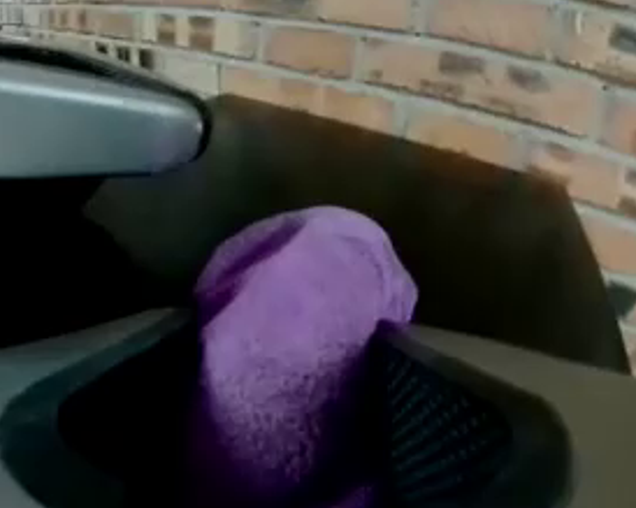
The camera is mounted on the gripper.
closer one? the point at column 212, row 19 / the point at column 367, row 17

point at column 367, row 17

At which pixel can you see the purple cloth, and how far away, in cm? It may not be in the frame, in which case answer "None".

column 295, row 337, 9.3 cm

